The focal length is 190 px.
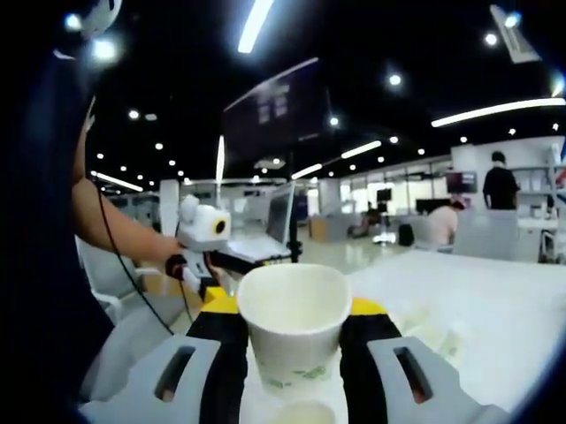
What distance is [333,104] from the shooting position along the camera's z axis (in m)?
2.720

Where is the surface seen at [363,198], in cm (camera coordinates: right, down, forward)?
(233.1, -53.9, 581.5)

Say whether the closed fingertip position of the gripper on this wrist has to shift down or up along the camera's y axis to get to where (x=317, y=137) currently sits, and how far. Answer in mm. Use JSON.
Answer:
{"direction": "up", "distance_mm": 310}

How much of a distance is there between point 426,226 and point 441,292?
1.683m

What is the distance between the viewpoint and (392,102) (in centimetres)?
243.4

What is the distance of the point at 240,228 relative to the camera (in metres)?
6.327

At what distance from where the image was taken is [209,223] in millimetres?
270

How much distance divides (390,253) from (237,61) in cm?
465.8

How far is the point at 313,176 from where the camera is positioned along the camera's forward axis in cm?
621.4

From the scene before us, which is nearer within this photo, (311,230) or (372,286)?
(372,286)

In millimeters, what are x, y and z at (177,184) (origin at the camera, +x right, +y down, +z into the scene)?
(-4303, -1147, 6016)

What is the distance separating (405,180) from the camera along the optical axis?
5137 millimetres

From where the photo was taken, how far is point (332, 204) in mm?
6039

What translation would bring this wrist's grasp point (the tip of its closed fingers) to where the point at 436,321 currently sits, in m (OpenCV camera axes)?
(0.258, 0.144, 0.103)

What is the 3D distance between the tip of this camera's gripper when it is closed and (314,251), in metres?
4.812

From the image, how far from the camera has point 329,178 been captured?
6.502m

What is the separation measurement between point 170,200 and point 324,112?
7048mm

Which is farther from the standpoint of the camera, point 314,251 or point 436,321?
point 314,251

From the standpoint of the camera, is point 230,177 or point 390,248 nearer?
point 390,248

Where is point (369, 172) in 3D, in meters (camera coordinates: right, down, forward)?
(2.594, -1.426, 5.876)

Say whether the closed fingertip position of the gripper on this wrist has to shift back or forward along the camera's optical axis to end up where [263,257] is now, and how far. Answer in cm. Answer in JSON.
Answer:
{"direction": "forward", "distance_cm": 48.7}

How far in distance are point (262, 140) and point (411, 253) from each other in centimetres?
105.8

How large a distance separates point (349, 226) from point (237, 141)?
5.450 metres

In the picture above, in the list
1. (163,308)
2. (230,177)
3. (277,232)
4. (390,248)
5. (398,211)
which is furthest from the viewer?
(230,177)

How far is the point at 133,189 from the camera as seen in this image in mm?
4757

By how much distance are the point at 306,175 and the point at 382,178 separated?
2.537 metres

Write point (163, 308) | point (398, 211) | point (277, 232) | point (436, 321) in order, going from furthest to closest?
point (398, 211)
point (163, 308)
point (277, 232)
point (436, 321)
